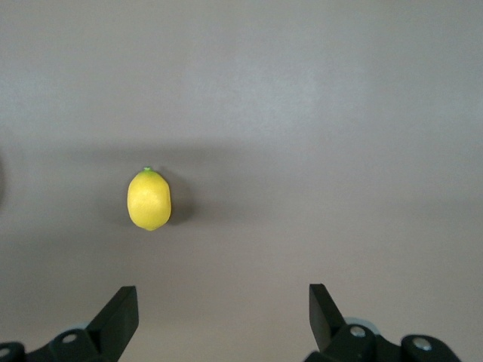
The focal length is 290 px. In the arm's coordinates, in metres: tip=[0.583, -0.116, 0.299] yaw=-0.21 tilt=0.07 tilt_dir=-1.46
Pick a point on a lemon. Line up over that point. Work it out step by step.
Lemon: at (148, 191)
Spot straight below the gripper: (229, 184)
Offset right in the image: about -0.112 m
Offset up in the image: about 0.004 m
Image right, in the arm's axes = (cos(yaw), sin(yaw)) = (cos(-0.21), sin(-0.21)) = (0.978, -0.208)
Image up, in the arm's axes = (-sin(yaw), cos(yaw)) = (0.208, 0.978)
Move = offset right * image right + offset up * image up = -0.112 * (0.978, -0.208) + 0.004 * (0.208, 0.978) = (-0.109, 0.027) m
Target = tip + move = (0.583, -0.116) + (-0.109, 0.027) = (0.474, -0.089) m
Distance to move = sqrt((-0.109)^2 + 0.027^2) = 0.112 m
Already lined up (within 0.02 m)? 0.112 >= 0.02, so no
